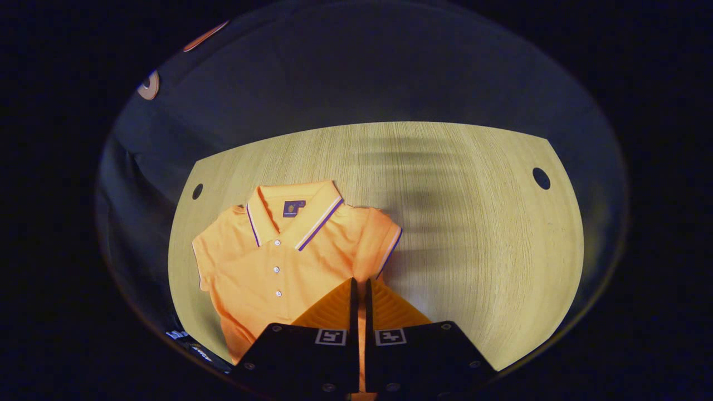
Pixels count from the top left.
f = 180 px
The range from the camera to pixel (329, 228) is 25.8 cm.
In the real scene, pixel (329, 228) and the shirt at (289, 262) are separated by 8.4 cm, point to point.
Given pixel (313, 326) and the shirt at (289, 262), the farther one from the lens is the shirt at (289, 262).
Of the two, pixel (263, 191) and pixel (444, 325), the one nearest the camera is pixel (444, 325).
The picture puts pixel (465, 117) at a depth of 25.5 cm.
Along the camera's viewing axis, pixel (389, 126) is 31.0 cm out.
The distance between the camera and pixel (287, 307) comes out to 21.2 cm.
